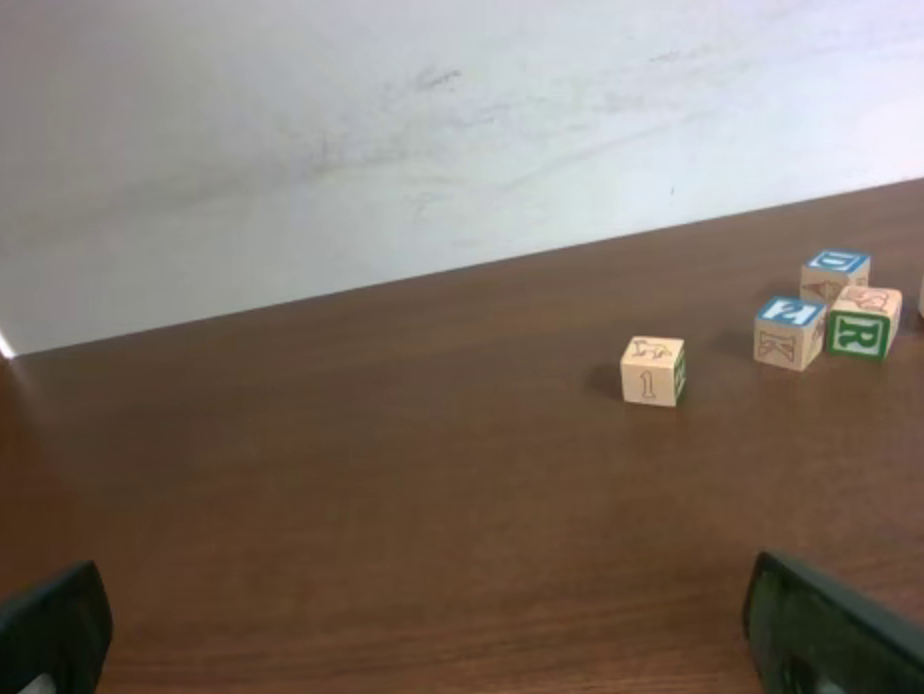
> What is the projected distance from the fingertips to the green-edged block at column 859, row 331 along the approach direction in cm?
27.1 cm
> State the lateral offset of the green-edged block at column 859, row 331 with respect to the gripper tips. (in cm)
24.6 cm to the right
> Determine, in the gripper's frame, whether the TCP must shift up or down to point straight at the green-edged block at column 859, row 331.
down
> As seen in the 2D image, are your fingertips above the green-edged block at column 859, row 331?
no
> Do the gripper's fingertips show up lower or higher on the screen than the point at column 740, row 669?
higher
